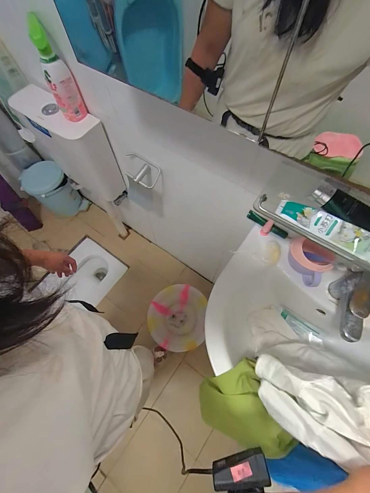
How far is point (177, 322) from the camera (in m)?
1.150
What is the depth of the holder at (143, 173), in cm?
75.6
